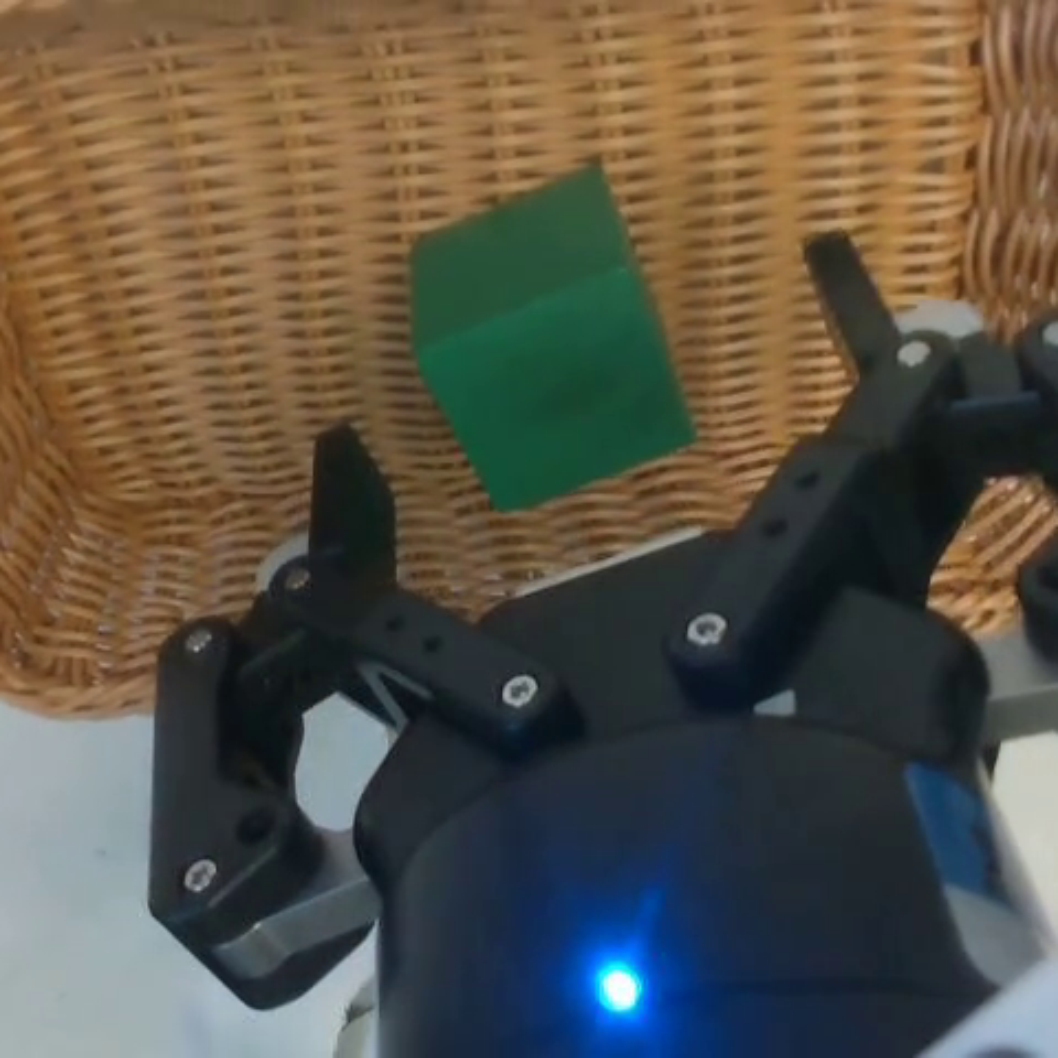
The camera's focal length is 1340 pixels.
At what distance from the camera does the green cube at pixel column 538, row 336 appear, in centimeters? ~28.7cm
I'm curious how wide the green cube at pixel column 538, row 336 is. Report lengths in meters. ~0.051m
